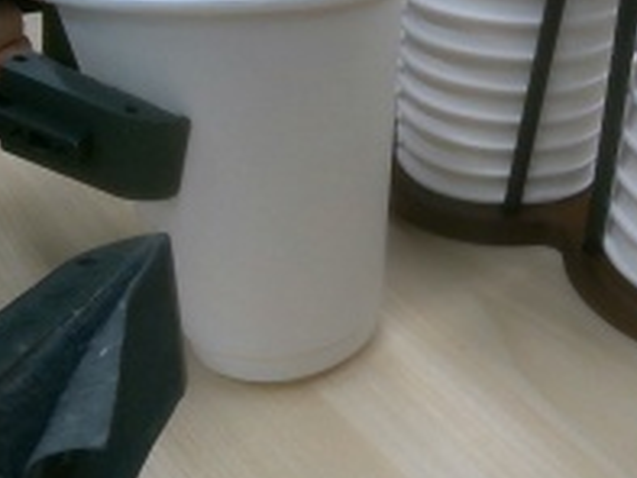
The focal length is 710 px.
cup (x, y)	x=253, y=163
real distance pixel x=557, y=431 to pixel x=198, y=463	9.4 cm
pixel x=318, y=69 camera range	16.0 cm
